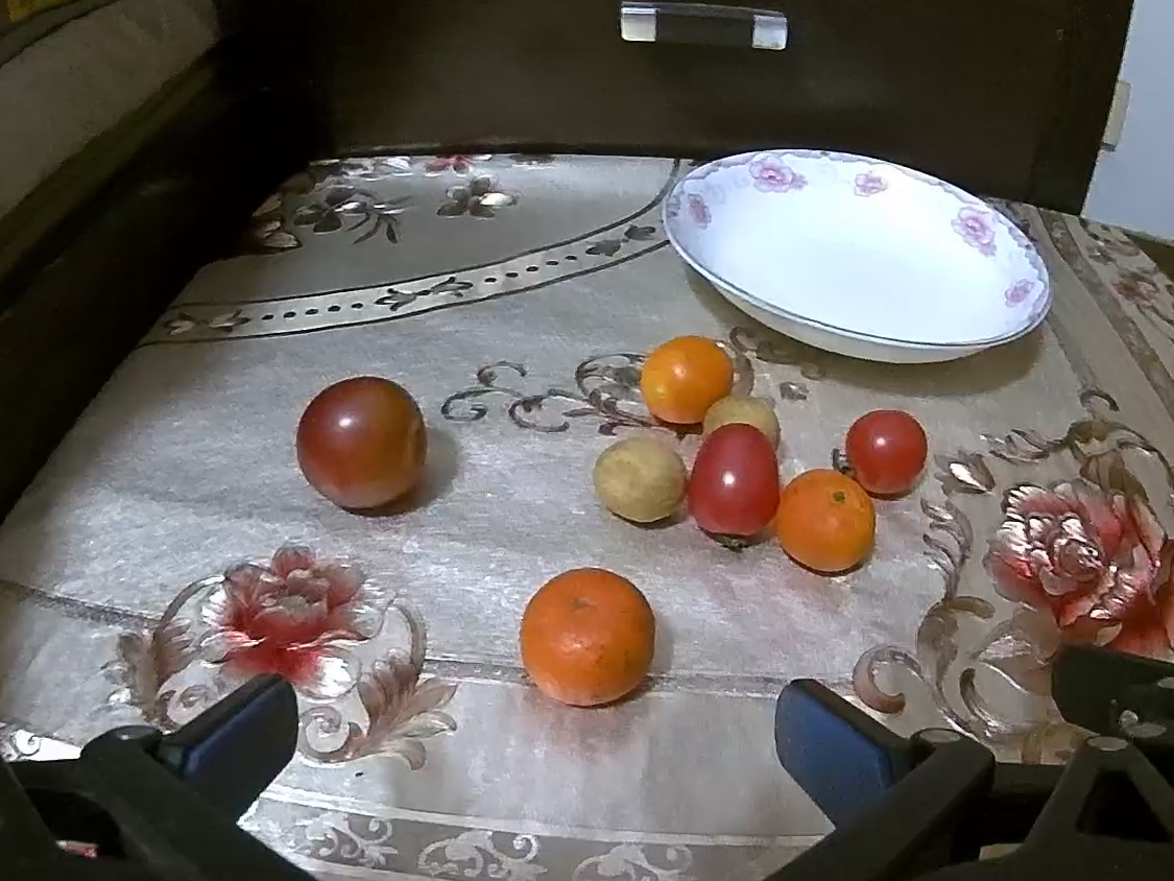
Q1. If you're looking at the small red tomato @ (887, 449) in the image and want to look at the lone orange mandarin @ (588, 637) next, which way do you shift your gaze, left or right?
A1. left

Q2. If fog creeps into the image from the bottom edge, which of the dark red tomato @ (359, 444) or the lone orange mandarin @ (588, 637) is swallowed first?
A2. the lone orange mandarin

Q3. To switch this shot from landscape to portrait, suppose you rotate it a quarter turn to the right, clockwise. Would the lone orange mandarin @ (588, 637) then sit below or above the dark red tomato @ (359, 444)?
A3. below

Q4. If you widened the canvas to add room next to the small red tomato @ (887, 449) on the side away from the dark red tomato @ (359, 444), which edge would you extend, left or right?
A4. right

Q5. If you cropped rows off the top of the photo one at a time, which of the lone orange mandarin @ (588, 637) or the small red tomato @ (887, 449) would disappear first?
A5. the small red tomato

Q6. To slide the empty white floral plate @ (857, 257) to the nearest side edge of the photo, which way should it move, right or left?
A6. right

